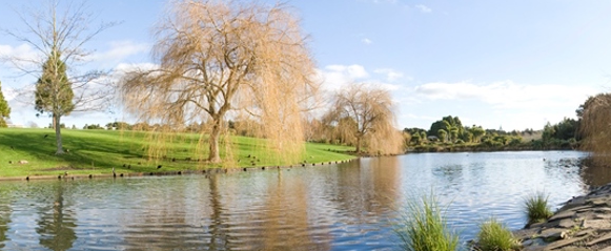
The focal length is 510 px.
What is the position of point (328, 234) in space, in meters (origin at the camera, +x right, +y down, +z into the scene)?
(0.47, 2.16, 10.08)

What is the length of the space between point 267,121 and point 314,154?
1816cm

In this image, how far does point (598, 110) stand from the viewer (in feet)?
91.3

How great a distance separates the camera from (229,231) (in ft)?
34.9

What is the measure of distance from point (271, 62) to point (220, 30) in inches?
138

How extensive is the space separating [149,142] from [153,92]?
2658 millimetres

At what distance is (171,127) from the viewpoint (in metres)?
27.9

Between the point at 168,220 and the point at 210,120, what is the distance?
55.7ft

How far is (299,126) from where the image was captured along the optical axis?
2686 centimetres

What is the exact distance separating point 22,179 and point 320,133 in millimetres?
40332

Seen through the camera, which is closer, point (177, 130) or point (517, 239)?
point (517, 239)

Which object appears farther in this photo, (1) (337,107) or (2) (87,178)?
(1) (337,107)

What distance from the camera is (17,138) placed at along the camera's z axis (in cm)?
3620

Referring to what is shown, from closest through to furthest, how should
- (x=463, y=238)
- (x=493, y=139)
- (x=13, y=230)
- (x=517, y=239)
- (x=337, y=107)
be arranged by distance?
(x=517, y=239)
(x=463, y=238)
(x=13, y=230)
(x=337, y=107)
(x=493, y=139)

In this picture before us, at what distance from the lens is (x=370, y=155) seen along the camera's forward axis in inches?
2205

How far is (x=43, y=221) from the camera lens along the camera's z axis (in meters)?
12.3

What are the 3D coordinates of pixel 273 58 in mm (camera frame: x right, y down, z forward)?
(-1600, -3510, 26656)

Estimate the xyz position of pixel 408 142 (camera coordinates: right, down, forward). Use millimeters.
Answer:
(15720, 2554, 76260)

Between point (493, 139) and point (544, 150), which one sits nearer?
point (544, 150)

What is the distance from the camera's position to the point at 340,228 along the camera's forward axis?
10.7 m

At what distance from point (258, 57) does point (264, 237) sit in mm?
17964

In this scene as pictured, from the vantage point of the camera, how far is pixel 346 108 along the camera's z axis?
5751 centimetres

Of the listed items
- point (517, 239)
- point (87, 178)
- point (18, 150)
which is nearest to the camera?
point (517, 239)
